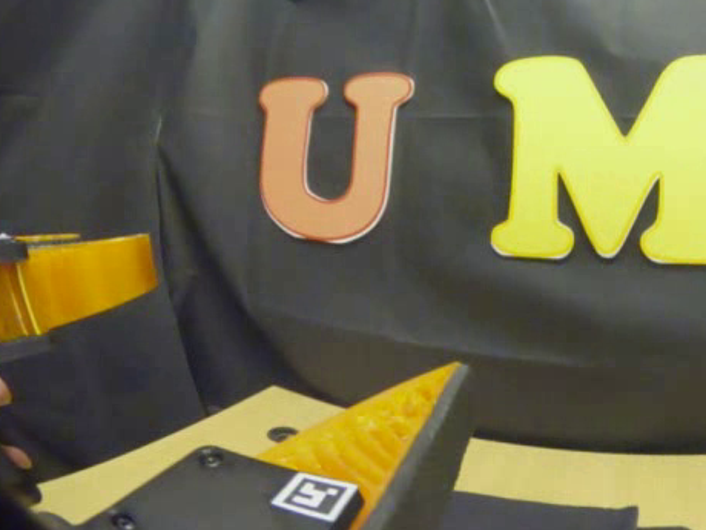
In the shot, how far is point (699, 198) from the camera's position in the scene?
467 mm

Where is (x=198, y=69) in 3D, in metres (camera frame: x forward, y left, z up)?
(0.785, 0.306, 0.345)

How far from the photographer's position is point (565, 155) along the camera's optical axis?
551 millimetres

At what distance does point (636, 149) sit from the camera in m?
0.499

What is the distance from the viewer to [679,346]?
1.693 ft

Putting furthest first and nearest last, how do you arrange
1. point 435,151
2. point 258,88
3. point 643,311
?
point 258,88 > point 435,151 > point 643,311

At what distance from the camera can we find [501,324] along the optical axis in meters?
0.650

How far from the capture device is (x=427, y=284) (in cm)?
70.1

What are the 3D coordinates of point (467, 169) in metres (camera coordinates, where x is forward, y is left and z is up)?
(0.632, -0.151, 0.144)

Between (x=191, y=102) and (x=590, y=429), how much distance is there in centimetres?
85.9

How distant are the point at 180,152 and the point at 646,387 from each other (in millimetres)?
832

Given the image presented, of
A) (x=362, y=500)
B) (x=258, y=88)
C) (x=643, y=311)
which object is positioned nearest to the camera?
(x=362, y=500)

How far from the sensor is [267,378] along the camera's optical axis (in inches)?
34.52

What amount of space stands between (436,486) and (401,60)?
674mm

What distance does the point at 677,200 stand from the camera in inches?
18.97

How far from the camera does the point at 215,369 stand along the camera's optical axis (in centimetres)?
86.2

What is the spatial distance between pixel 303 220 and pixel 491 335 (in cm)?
33.8

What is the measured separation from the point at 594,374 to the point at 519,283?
175 millimetres

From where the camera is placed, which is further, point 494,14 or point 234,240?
point 234,240

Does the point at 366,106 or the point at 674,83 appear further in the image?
the point at 366,106

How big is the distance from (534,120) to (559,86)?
0.059m

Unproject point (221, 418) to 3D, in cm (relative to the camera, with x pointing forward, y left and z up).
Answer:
(85.9, 27.6, -31.8)

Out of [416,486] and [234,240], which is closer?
[416,486]
